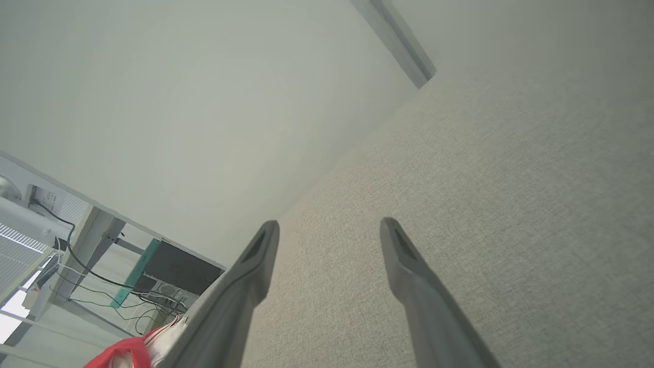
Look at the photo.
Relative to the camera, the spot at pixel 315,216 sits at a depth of 38 cm.
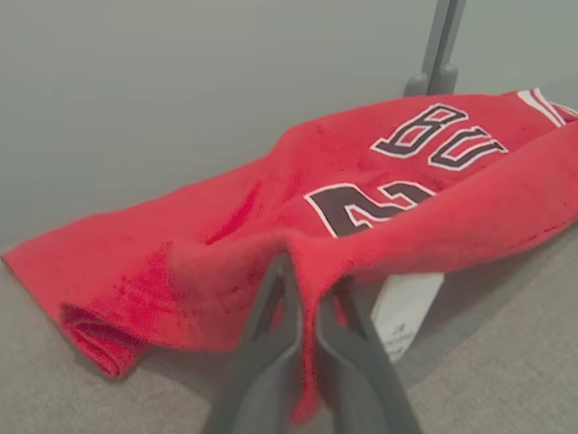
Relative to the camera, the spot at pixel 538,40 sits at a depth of 82 cm.
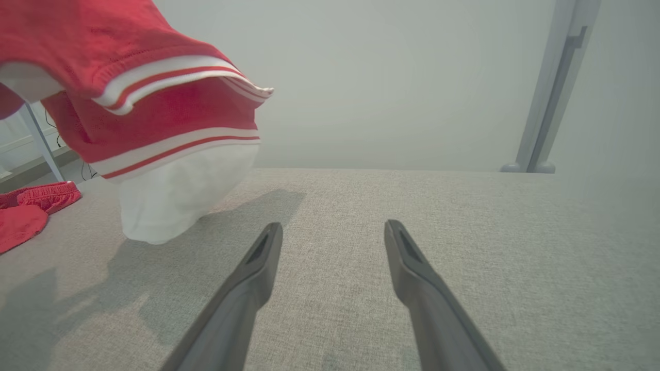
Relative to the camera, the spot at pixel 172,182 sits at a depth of 19 cm.
